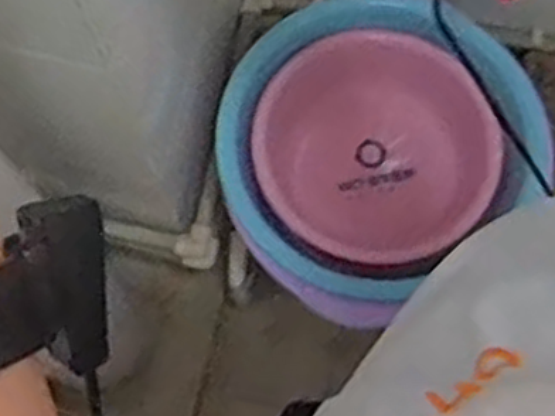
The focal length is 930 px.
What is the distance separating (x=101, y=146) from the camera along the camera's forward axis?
3.635 ft

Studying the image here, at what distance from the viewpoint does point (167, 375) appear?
4.921ft

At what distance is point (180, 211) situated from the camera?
1210 millimetres

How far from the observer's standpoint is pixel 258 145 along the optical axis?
3.830 ft

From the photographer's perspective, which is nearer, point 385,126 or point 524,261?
point 524,261

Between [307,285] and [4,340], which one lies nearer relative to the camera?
[4,340]

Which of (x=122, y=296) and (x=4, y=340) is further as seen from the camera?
(x=122, y=296)

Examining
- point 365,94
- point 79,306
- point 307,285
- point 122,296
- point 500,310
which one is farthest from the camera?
point 122,296

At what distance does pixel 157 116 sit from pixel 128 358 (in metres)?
0.499

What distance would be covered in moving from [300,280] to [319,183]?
0.177 m

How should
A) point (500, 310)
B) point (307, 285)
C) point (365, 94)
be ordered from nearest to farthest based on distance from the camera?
point (500, 310) < point (307, 285) < point (365, 94)

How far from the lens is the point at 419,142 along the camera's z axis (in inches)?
47.08

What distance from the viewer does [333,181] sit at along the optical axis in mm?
1201

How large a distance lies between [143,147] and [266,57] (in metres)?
0.191

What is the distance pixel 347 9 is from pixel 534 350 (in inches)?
35.04

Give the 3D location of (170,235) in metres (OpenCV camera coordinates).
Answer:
(-0.139, 0.035, 1.216)

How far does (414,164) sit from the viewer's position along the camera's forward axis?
1201 mm

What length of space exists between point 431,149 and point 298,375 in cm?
49.8

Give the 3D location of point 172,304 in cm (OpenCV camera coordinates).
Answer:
(-16.8, 15.3, 149.9)

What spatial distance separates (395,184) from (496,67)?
201 mm

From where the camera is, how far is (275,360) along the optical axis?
59.89 inches

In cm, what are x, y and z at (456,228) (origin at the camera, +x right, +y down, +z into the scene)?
(22.5, 2.5, 118.2)

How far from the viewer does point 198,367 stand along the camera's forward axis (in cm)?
151.3
